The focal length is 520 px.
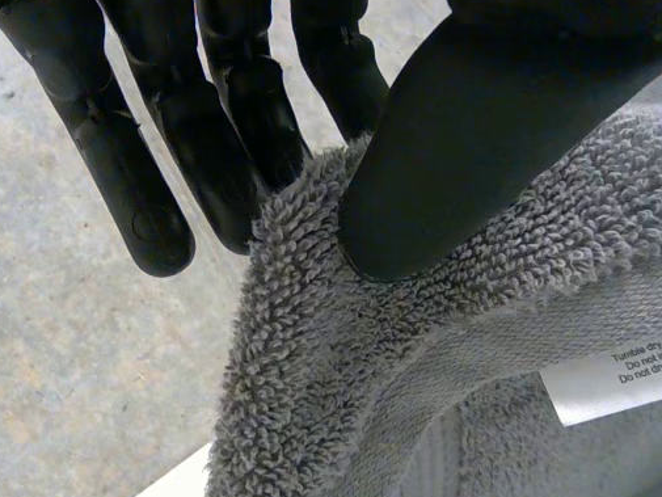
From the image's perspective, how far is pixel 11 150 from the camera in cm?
57.6

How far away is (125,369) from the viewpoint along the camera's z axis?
2.030ft

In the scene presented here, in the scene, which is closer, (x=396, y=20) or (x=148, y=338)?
(x=148, y=338)

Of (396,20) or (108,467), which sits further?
(396,20)

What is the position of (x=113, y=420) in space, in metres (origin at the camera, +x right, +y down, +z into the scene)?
(-0.265, 0.209, 0.608)

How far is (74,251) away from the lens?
1.970 feet

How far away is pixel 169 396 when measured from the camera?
64.2cm

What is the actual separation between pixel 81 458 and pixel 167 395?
0.12m

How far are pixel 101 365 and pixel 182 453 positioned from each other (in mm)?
154

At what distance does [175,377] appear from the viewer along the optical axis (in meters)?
0.65

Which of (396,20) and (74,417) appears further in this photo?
(396,20)

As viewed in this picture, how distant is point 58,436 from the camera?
580 millimetres

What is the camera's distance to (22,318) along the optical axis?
57.1cm

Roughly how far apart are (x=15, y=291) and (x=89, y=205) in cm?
13.0

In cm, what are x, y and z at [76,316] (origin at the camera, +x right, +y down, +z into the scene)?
(-30.4, 8.1, 59.8)

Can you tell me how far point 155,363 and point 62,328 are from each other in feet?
0.39

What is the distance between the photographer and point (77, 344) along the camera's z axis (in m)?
0.60

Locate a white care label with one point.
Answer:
(633, 367)
